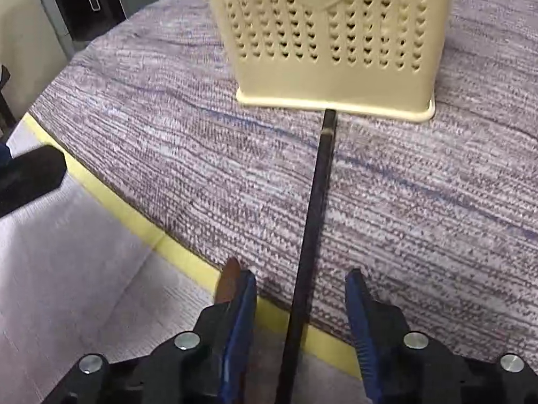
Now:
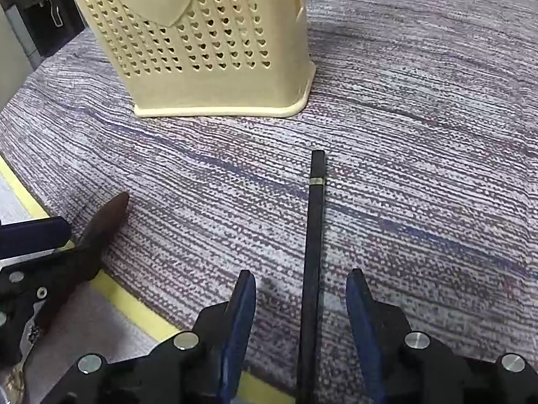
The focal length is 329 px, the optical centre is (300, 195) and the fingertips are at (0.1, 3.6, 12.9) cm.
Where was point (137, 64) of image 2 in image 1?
[258, 46]
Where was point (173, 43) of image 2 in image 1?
[316, 29]
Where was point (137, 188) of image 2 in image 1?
[265, 184]
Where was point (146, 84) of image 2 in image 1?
[264, 69]
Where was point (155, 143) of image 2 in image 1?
[277, 136]
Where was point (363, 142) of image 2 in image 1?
[495, 155]
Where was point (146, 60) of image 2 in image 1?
[273, 43]
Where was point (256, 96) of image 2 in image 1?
[392, 99]
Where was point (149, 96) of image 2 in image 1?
[265, 83]
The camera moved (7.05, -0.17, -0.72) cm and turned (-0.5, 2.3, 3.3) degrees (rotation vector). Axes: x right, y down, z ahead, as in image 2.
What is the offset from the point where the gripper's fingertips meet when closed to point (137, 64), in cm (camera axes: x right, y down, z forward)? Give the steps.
In image 1: (258, 46)
Lens distortion: too large to triangulate
Estimated depth ≈ 18.2 cm
Right of the camera ≈ -10.6 cm
Down from the camera ≈ -8.5 cm
Offset = (right, down, depth) - fingertips = (-10.6, -8.5, 18.2) - (0.1, 3.6, 12.9) = (-10.7, -12.1, 5.3) cm
Between the fingers? no
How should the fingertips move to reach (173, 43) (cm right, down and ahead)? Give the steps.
In image 1: (316, 29)
Lens distortion: too large to triangulate
Estimated depth ≈ 16.4 cm
Right of the camera ≈ -7.3 cm
Down from the camera ≈ -8.7 cm
Offset = (right, down, depth) - fingertips = (-7.3, -8.7, 16.4) - (0.1, 3.6, 12.9) = (-7.4, -12.3, 3.5) cm
Between the fingers? no
